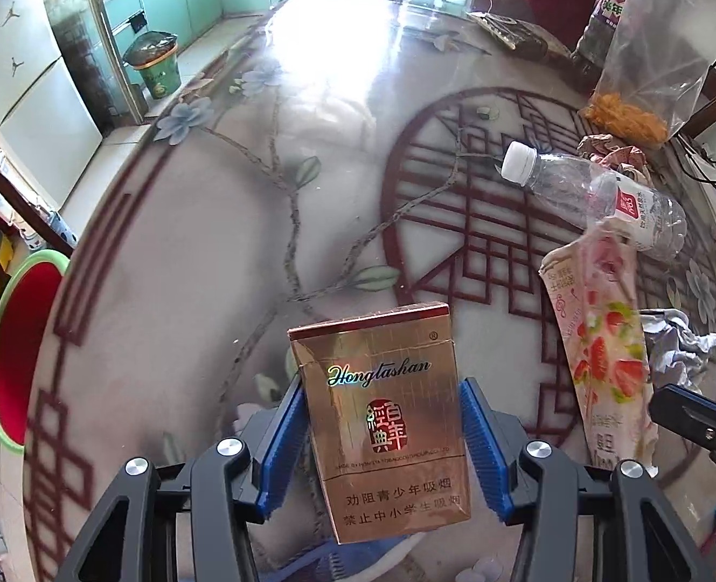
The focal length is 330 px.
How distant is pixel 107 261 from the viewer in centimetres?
19.0

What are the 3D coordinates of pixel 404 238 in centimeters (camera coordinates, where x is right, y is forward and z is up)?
(3.0, 20.8, 3.4)

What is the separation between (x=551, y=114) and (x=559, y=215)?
0.16m

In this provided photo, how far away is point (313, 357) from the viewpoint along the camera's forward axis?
10.6 centimetres

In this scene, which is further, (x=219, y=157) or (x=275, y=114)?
(x=275, y=114)

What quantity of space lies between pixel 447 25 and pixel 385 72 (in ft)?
0.71

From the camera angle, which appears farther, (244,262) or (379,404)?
(244,262)

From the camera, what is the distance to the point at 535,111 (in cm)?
28.5

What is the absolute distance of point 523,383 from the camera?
17.5 centimetres

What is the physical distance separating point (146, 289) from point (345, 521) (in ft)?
0.59

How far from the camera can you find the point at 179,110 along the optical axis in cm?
25.2

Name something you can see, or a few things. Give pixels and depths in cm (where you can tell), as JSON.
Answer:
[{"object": "gold cigarette pack", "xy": [379, 425], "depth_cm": 10.3}, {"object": "round table", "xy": [196, 262], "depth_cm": 19.3}, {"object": "wrapper", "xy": [600, 339]}]

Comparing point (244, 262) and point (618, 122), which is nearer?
point (244, 262)

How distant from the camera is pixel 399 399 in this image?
0.343 feet

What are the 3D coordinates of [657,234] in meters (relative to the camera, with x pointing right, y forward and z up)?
(0.225, 0.172, 0.047)

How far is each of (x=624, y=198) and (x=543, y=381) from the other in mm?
152

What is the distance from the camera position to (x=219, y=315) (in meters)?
0.18

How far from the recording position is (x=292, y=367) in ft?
0.57
